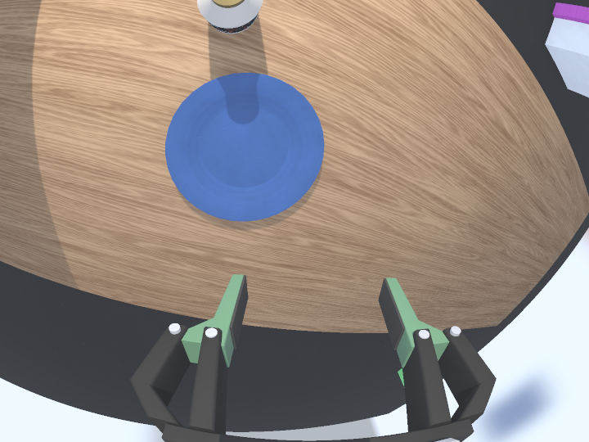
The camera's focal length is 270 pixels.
**Which is nearer to the camera, would you say: the plate seen at (245, 146) or the spot at (423, 210)?**
the plate seen at (245, 146)

**From the camera, how far is the bottle seen at (230, 14)? A rough figure will do.**
approx. 0.17 m

**Let me know the depth of the spot at (161, 323). A rough figure will do.**
approx. 1.46 m

